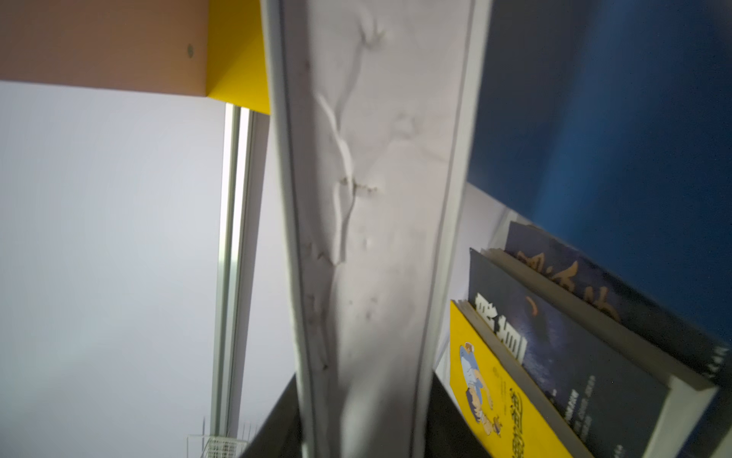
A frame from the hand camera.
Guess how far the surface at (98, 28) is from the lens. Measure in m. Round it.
around 0.15 meters
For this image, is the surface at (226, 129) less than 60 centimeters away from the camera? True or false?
true
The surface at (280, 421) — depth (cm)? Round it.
around 6 centimeters
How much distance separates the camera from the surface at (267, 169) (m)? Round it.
around 0.37 meters
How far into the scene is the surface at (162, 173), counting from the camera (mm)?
around 366 millimeters
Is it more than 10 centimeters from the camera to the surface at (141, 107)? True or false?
true
